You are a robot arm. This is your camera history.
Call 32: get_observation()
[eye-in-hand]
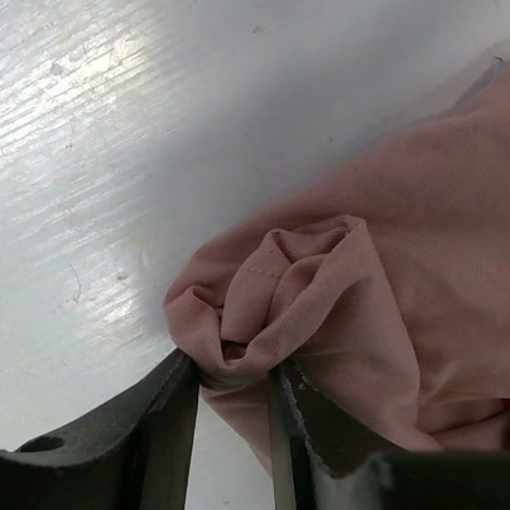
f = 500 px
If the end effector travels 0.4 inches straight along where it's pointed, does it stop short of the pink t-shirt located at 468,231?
Yes.
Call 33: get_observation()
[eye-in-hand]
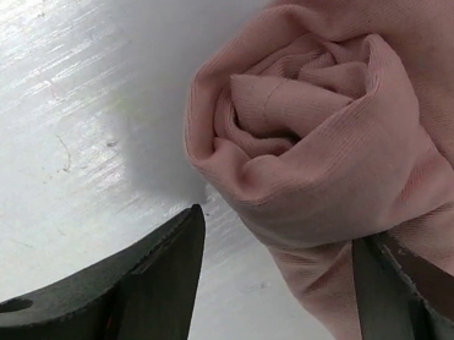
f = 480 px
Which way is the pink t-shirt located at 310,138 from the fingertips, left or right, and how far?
Right: 0.4 inches.
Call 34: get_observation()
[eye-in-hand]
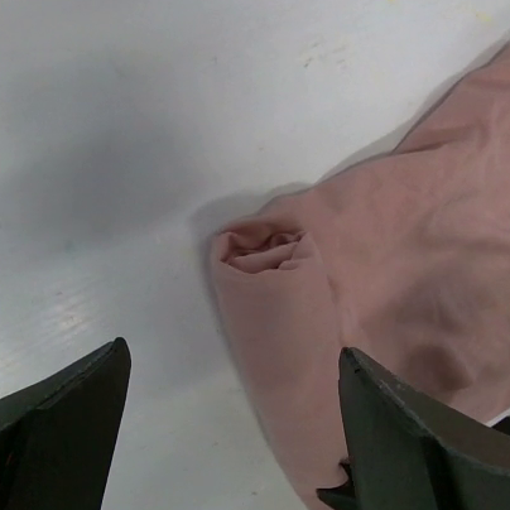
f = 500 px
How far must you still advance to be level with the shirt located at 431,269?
~5.2 inches.
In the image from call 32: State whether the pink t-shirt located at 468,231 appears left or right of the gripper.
Right.
